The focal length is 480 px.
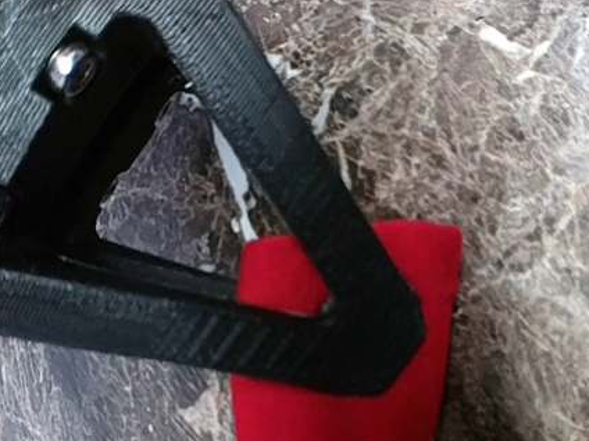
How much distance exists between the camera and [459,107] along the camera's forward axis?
0.093 metres

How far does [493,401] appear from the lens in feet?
0.273

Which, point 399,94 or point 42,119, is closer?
point 42,119

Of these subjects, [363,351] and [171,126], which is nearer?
[363,351]

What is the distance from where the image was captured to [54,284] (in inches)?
2.21

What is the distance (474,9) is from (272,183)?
6.6 centimetres

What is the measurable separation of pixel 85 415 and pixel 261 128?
5.55 inches

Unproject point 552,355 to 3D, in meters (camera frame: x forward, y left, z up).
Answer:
(0.079, -0.049, -0.025)

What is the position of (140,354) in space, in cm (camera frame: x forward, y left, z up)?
(6.2, 2.1, -1.8)

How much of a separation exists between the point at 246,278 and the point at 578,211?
0.203 feet

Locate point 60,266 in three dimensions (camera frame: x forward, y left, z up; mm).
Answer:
(61, 32, -6)

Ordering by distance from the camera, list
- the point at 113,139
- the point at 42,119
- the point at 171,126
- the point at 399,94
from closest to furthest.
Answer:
the point at 42,119
the point at 113,139
the point at 399,94
the point at 171,126

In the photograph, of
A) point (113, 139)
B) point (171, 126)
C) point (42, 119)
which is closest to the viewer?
point (42, 119)

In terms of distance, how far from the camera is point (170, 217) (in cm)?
13.3

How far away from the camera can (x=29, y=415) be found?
174 mm

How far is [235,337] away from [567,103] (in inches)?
2.95

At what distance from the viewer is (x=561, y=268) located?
7.9 cm

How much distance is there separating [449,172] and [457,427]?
52mm

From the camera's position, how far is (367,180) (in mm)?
103

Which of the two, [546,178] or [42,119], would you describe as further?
[546,178]

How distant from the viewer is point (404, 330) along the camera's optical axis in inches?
2.76

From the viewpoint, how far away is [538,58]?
85mm

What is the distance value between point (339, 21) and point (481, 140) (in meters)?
0.046
